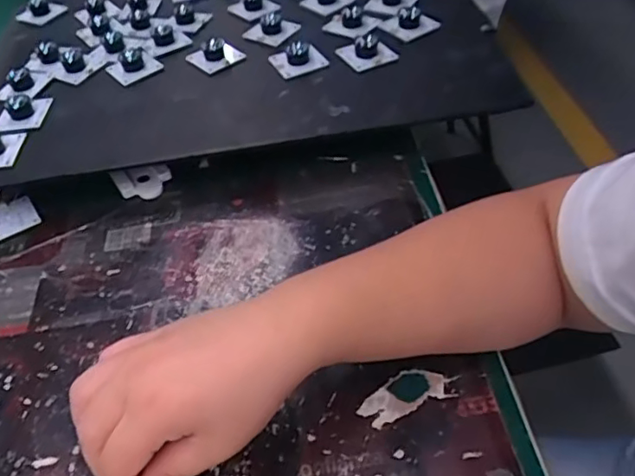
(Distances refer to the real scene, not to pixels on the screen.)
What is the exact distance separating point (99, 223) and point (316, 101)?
20.4cm

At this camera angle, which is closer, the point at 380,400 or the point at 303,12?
the point at 380,400

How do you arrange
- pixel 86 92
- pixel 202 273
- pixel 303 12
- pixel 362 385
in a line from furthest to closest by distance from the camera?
pixel 303 12, pixel 86 92, pixel 202 273, pixel 362 385

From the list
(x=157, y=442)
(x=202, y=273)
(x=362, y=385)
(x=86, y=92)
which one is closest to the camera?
(x=157, y=442)

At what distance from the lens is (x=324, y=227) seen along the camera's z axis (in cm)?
43.3

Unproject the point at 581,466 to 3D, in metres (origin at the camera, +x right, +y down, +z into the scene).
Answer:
(0.223, 0.193, 0.484)

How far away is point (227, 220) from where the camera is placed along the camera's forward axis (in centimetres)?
44.8

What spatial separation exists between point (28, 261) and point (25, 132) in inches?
4.77

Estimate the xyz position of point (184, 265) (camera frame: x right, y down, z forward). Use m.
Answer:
(-0.097, 0.020, 0.420)

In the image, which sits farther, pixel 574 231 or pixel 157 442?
pixel 574 231

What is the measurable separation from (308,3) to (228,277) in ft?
1.174

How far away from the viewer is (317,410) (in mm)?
332

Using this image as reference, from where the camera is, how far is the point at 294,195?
18.06 inches

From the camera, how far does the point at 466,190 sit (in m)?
1.257

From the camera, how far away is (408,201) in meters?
0.442

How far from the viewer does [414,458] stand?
0.308 meters

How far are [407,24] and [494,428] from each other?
39.6 centimetres

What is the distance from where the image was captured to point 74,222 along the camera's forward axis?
467 millimetres

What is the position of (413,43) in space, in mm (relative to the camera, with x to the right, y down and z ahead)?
(91, -183, 541)

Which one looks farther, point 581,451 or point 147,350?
point 581,451

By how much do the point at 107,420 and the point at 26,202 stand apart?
0.286 m

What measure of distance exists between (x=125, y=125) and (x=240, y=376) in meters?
0.288

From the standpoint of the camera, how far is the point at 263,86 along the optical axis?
518mm
